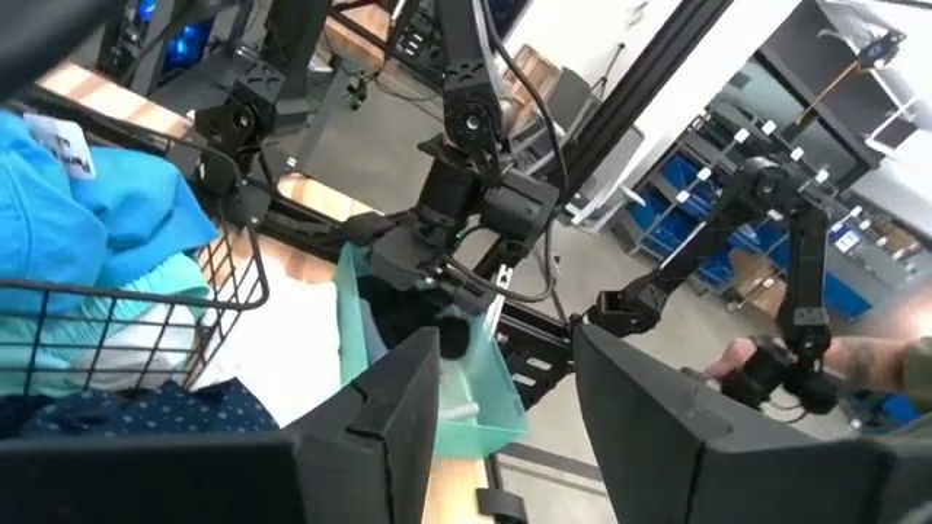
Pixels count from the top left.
So in this frame, is the gripper off to the right or the left of the turquoise cloth at (176, 277)?
=> Right.
In the frame, which way do you look from the turquoise cloth at (176, 277) to find the dotted navy cloth at (214, 409): down or up?
=> Down.
Which way do you shift the gripper sideways to widen the gap between it and the dotted navy cloth at (214, 409)?
=> Right.
Does a forward translation of 200mm leave the gripper's fingertips short of the point level with the dotted navy cloth at (214, 409)?
=> No.
